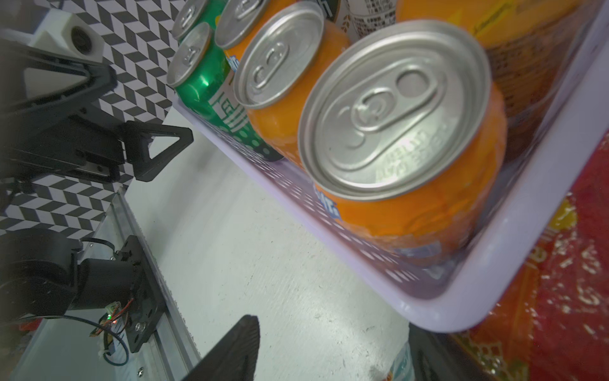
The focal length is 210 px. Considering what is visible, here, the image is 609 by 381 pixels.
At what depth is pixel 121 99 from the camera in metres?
0.49

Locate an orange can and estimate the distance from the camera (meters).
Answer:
(395, 115), 0.062 meters

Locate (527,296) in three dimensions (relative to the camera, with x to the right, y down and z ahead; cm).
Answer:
(8.3, 3.6, 8.4)

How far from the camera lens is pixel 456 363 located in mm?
61

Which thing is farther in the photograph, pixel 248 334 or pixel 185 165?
pixel 185 165

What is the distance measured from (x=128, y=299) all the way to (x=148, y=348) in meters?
0.08

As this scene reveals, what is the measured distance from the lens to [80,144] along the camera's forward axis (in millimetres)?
209

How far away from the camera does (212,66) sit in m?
0.15

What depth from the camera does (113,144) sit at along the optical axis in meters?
0.24

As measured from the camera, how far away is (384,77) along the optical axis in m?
0.07

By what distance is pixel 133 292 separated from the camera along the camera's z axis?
0.992 feet

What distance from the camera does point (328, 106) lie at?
0.07m

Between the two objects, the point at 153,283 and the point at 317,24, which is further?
the point at 153,283

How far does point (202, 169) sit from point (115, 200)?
11.95 inches

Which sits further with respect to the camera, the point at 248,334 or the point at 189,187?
the point at 189,187

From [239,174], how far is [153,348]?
23.1 cm

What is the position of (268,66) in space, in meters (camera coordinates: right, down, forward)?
(-0.023, -0.059, 0.103)

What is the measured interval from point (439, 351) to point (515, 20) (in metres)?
0.10
